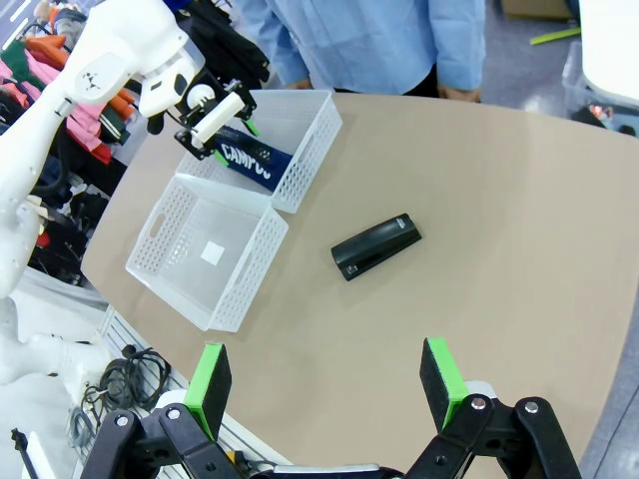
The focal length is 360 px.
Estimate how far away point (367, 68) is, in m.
0.613
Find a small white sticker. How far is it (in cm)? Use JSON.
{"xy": [214, 251], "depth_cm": 64.6}
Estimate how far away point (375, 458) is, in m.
0.388
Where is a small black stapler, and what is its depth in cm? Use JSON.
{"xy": [364, 249], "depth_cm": 45.7}
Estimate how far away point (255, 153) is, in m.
0.572
